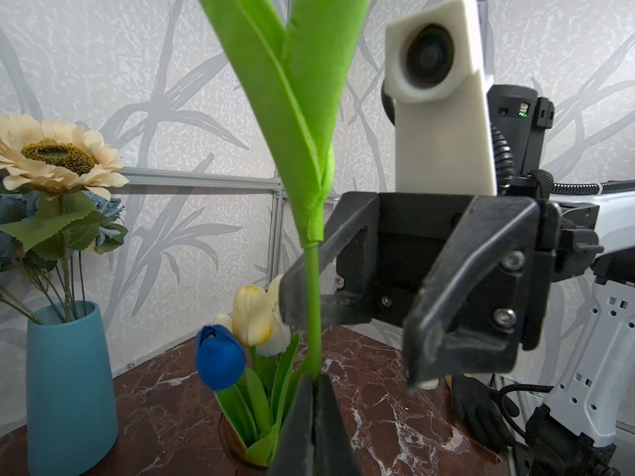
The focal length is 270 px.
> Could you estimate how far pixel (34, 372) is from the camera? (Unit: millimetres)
329 millimetres
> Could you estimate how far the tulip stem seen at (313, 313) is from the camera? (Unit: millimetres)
91 millimetres
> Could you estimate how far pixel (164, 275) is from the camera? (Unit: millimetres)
650 millimetres
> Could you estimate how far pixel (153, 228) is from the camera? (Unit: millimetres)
608 millimetres
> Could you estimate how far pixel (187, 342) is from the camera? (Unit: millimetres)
674 millimetres
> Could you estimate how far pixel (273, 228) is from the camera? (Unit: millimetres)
971 millimetres
